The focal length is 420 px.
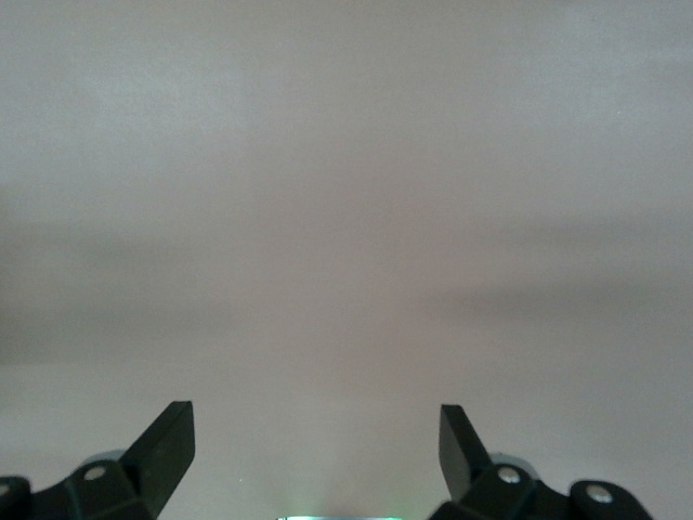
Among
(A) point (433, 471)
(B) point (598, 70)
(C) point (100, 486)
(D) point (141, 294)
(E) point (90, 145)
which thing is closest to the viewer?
(C) point (100, 486)

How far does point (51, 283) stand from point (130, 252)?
12.2cm

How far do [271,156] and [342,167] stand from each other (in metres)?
0.084

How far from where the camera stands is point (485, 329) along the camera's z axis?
1.729 ft

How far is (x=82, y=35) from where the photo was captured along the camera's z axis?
0.467m

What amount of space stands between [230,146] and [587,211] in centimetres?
42.3

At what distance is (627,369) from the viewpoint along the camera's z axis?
20.81 inches

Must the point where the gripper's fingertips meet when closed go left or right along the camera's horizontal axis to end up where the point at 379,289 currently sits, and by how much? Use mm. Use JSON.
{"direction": "right", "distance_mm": 48}

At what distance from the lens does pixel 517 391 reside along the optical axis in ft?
1.790

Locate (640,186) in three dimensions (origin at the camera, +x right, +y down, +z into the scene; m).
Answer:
(0.331, -0.085, 0.472)

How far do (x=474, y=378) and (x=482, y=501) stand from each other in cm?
47.9

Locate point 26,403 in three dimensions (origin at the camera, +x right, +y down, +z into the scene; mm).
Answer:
(-464, 204, 597)

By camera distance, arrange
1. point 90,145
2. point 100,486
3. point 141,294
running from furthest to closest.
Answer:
point 141,294, point 90,145, point 100,486

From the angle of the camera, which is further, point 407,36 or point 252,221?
point 252,221

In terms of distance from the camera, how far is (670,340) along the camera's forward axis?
515mm

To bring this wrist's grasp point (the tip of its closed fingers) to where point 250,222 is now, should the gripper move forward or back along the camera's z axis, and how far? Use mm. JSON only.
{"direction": "forward", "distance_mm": 346}

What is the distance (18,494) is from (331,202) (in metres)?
0.422

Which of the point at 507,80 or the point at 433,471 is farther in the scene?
the point at 433,471

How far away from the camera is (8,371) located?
0.585m

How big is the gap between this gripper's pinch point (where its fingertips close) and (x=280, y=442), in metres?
0.475

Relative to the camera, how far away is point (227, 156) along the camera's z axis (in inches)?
19.36

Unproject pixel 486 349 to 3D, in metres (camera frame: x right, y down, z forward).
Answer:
(0.175, 0.112, 0.533)

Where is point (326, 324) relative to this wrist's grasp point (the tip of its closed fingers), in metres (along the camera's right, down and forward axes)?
(-0.018, 0.021, 0.374)

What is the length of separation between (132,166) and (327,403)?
1.279 ft

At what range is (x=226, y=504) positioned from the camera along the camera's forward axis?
0.623m

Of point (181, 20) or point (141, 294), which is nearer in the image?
point (181, 20)

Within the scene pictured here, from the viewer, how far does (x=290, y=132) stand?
48.1 centimetres
